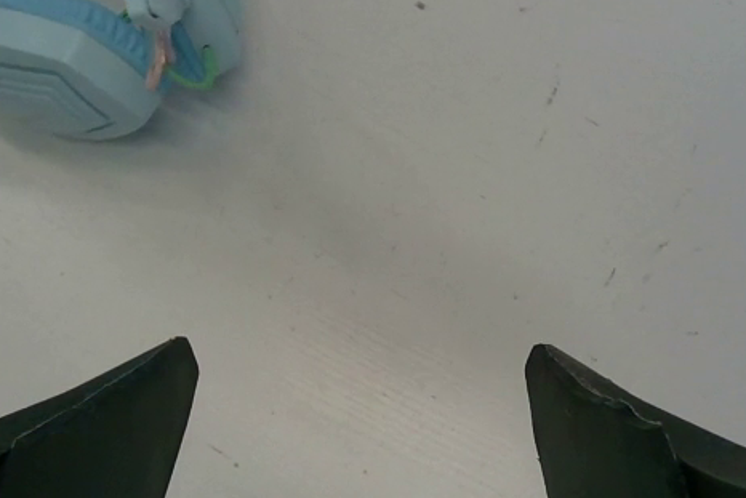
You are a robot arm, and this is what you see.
Question for the scene: gripper goes 10 centimetres ahead in its facing direction — is the headphones still beyond it? Yes or no?
yes
right of the claw: the headphones? Yes or no?
no
